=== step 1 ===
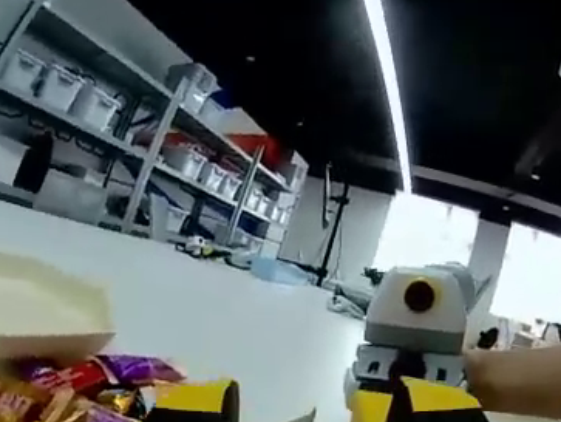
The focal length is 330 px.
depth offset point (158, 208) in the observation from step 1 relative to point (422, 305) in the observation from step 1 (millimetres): 2096
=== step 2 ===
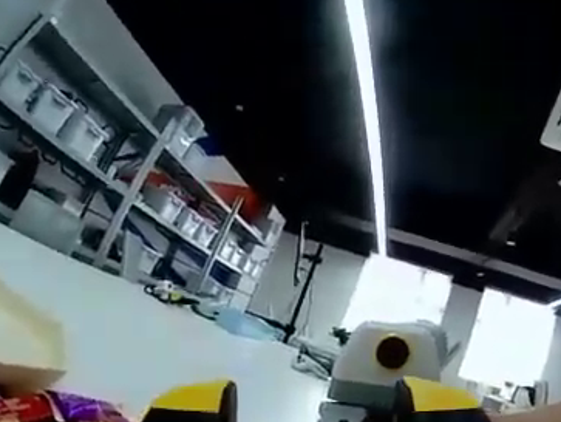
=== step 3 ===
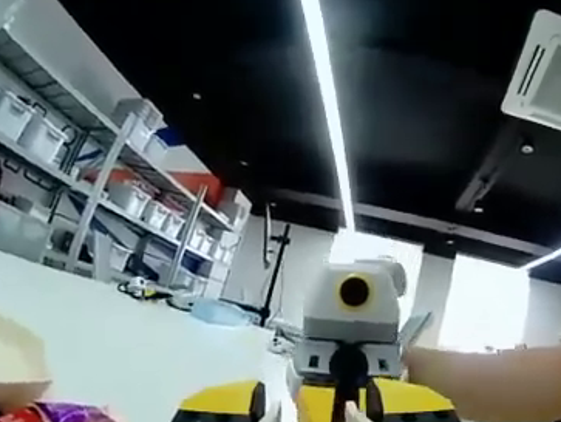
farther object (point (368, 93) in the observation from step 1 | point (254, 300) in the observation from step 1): point (368, 93) in the observation from step 1
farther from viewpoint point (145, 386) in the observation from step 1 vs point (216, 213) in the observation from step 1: point (216, 213) in the observation from step 1
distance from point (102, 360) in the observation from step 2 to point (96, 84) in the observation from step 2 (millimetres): 2377
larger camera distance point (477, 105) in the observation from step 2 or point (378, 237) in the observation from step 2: point (378, 237) in the observation from step 2
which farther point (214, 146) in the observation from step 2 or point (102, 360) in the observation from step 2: point (214, 146) in the observation from step 2
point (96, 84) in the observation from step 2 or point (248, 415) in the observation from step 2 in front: point (248, 415) in the observation from step 2
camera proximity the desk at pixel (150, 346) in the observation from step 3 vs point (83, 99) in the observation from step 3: desk at pixel (150, 346) in the observation from step 3
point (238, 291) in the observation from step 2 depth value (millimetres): 4504
